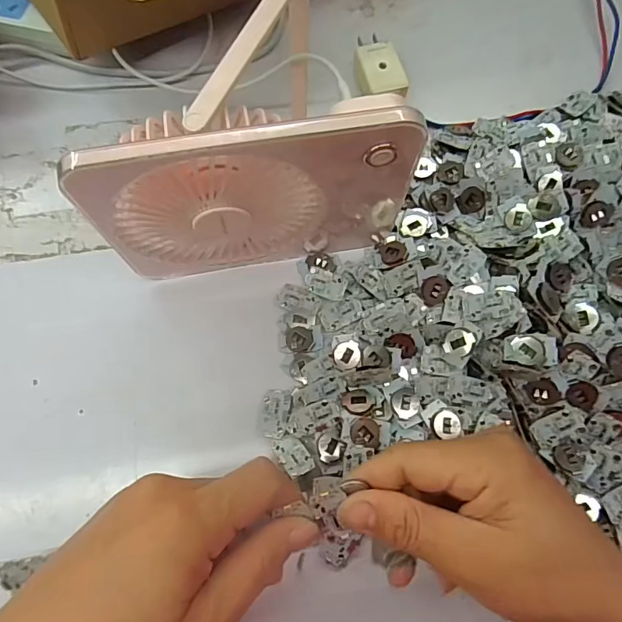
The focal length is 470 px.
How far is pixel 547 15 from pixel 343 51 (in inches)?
7.35

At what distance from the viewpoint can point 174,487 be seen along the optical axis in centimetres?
19.1

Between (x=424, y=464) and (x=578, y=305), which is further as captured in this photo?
(x=578, y=305)

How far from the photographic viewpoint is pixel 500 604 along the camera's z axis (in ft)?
0.634

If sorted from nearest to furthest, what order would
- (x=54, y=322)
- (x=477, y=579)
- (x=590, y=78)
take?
(x=477, y=579) < (x=54, y=322) < (x=590, y=78)

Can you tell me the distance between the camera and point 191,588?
0.566 feet

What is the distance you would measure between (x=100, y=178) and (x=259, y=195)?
9.4cm

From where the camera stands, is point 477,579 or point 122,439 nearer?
point 477,579

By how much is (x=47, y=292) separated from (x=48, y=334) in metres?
0.030

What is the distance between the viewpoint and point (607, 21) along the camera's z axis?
1.291ft

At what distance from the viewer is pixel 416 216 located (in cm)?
32.9

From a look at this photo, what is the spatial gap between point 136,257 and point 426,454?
0.207 metres

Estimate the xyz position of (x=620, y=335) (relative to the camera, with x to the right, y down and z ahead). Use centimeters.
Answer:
(18.7, 1.5, 28.3)

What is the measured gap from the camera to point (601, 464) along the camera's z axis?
280 mm

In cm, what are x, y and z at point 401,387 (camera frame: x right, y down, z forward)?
(5.8, 4.9, 29.6)

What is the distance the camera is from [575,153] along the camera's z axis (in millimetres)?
338

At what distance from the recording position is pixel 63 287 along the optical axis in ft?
1.074

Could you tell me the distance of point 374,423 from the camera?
0.287m

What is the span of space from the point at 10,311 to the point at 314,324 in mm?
210

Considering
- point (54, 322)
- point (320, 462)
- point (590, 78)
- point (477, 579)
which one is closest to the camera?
point (477, 579)

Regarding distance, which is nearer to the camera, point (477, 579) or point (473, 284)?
point (477, 579)

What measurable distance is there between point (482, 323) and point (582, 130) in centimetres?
18.0

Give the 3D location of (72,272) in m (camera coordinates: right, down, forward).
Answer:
(-0.170, -0.027, 0.332)
